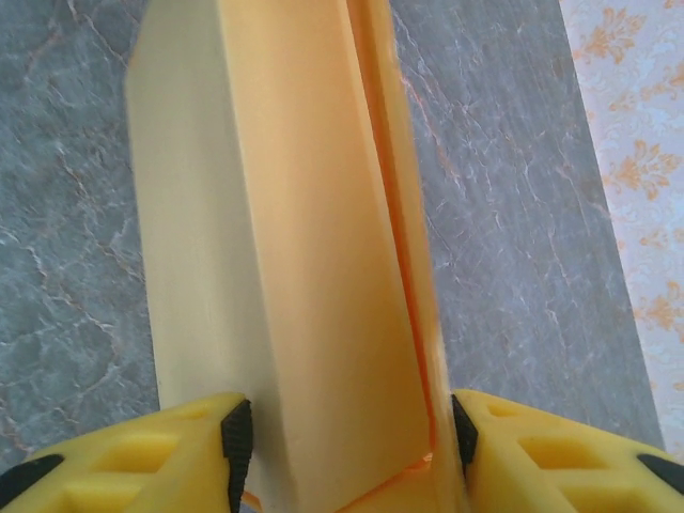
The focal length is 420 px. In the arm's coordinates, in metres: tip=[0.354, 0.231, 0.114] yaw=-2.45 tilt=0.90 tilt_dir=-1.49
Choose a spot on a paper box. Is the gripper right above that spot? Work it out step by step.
Paper box: pixel (321, 246)
Going straight down, the gripper lands at: (348, 410)
Offset right in the image: about -0.013 m
Offset up in the image: about 0.034 m
Image right, in the arm's axes = (cos(yaw), sin(yaw)) = (cos(-2.45), sin(-2.45)) = (-0.770, -0.638)
Image up, in the arm's axes = (-sin(yaw), cos(yaw)) = (0.638, -0.770)
Move = offset right * image right + offset up * image up = -0.013 * (-0.770, -0.638) + 0.034 * (0.638, -0.770) = (0.032, -0.018) m
Goal = tip + move = (0.354, 0.231) + (0.032, -0.018) = (0.386, 0.213) m
Distance to move = sqrt(0.032^2 + (-0.018)^2) = 0.037 m
Lined up (within 0.02 m)? 0.037 >= 0.02, so no
